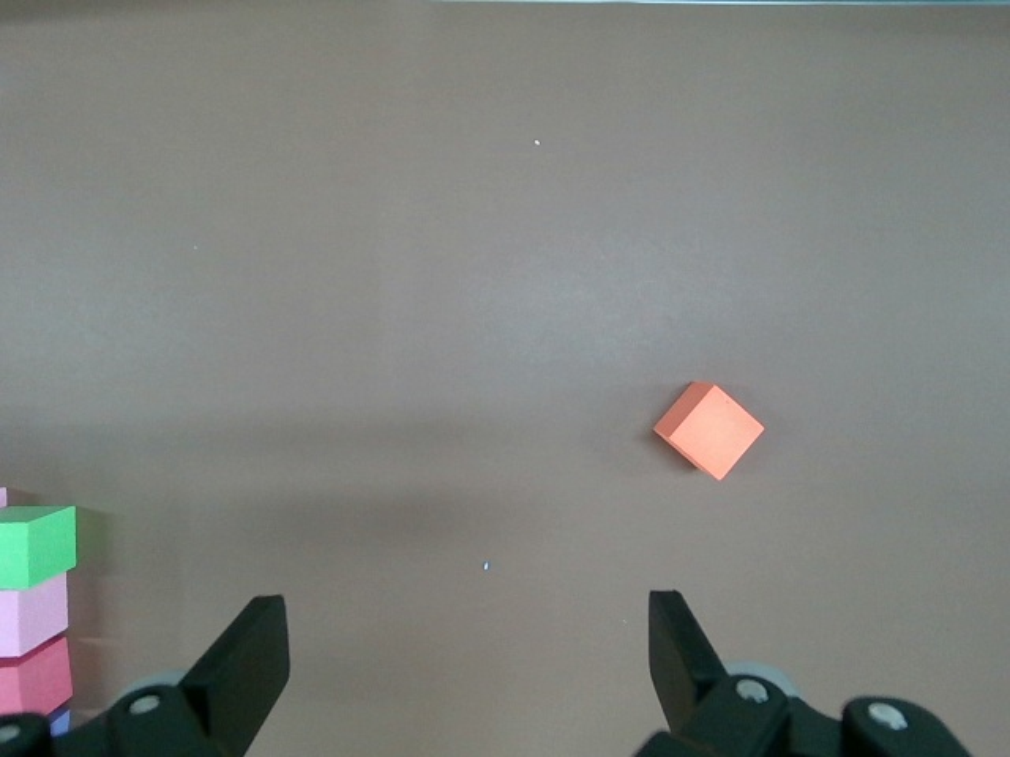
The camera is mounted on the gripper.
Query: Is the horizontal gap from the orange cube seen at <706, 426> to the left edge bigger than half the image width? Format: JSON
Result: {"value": "yes"}
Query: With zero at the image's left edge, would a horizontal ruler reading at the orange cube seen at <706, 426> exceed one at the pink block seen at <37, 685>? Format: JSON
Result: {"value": "yes"}
